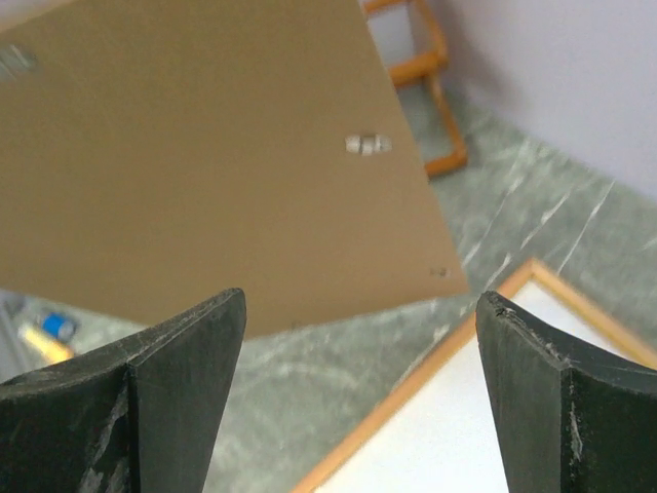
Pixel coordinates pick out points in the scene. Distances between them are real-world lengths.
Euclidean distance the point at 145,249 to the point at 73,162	3.6 in
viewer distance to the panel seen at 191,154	8.5 in
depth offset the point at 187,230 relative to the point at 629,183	-8.4 in
